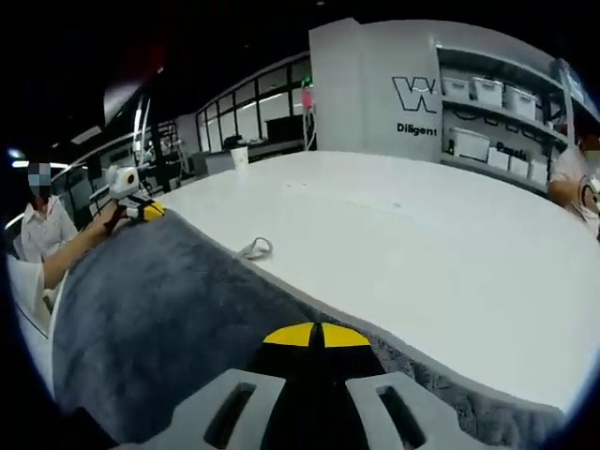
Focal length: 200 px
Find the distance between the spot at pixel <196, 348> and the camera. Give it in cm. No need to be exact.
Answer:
around 10 cm
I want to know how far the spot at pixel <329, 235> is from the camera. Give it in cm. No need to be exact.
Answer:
around 23 cm
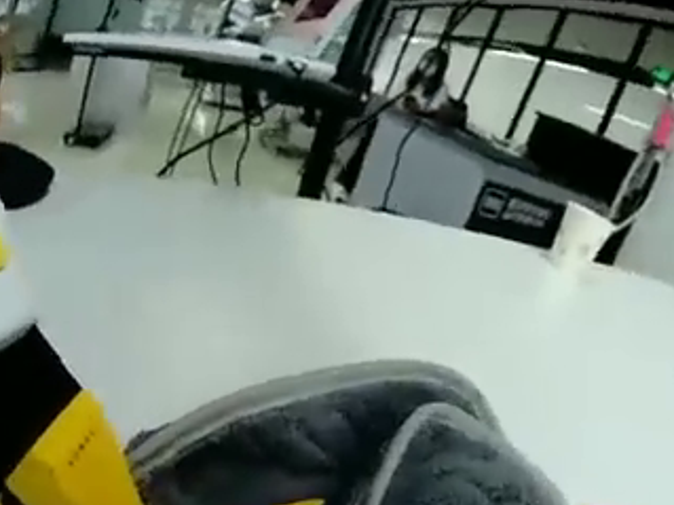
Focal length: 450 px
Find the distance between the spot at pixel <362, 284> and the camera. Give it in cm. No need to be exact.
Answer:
around 31 cm
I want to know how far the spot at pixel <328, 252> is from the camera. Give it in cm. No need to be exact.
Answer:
around 35 cm
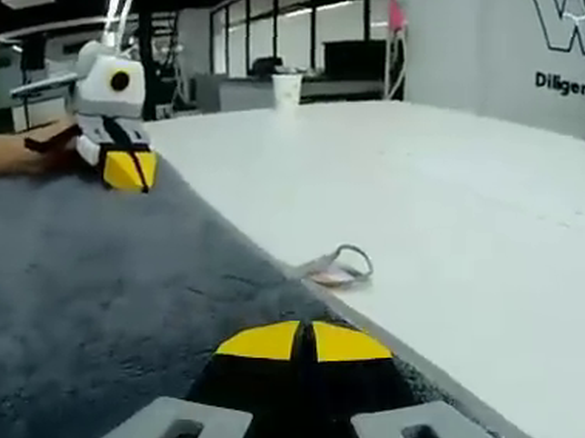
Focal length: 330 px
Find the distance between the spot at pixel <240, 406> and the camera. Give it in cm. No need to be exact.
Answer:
around 7 cm
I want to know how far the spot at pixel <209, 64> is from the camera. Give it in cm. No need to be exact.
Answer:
around 620 cm
